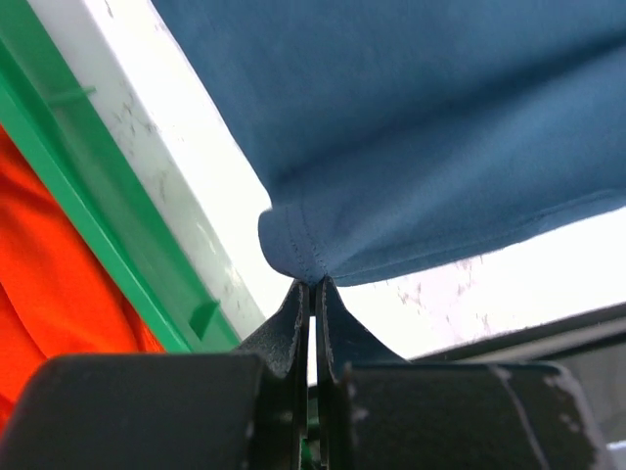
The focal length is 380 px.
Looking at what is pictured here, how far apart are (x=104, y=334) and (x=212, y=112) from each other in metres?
0.112

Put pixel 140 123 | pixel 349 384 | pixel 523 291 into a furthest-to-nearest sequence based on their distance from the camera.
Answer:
pixel 523 291 → pixel 140 123 → pixel 349 384

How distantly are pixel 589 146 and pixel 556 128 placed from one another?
24mm

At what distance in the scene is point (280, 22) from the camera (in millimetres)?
168

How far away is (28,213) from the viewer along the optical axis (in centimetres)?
14.6

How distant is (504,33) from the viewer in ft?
0.564

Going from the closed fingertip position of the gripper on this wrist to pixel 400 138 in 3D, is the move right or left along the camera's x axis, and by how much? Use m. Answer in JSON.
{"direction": "right", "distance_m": 0.043}

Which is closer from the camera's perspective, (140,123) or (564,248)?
(140,123)

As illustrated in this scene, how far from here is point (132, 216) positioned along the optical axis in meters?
0.186

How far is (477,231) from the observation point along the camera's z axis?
8.56 inches

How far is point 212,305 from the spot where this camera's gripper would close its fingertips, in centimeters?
9.6

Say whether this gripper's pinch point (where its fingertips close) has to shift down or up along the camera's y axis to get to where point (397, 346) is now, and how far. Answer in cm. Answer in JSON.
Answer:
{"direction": "down", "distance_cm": 5.8}

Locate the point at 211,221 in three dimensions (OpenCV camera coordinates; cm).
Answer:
(-6.0, -0.8, 21.7)

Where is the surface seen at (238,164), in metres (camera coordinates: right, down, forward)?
(-0.042, -0.037, 0.200)

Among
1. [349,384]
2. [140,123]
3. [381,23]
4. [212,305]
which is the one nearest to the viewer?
[349,384]

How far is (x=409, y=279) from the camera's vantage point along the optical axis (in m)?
0.238

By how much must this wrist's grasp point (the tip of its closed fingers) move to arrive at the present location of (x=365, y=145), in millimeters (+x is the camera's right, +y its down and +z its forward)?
(25, -65, 44)

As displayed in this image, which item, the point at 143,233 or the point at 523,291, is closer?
the point at 143,233

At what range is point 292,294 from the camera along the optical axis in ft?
0.403

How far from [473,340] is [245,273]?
16.3 cm

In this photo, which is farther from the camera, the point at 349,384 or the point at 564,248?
the point at 564,248

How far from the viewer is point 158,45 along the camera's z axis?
0.564 feet

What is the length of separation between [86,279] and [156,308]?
0.029m

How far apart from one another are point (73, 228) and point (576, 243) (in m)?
0.261

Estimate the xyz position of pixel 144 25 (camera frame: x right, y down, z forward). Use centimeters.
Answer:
(-7.7, -9.3, 16.8)

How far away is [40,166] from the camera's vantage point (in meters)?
0.132

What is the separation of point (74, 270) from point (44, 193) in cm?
3.3
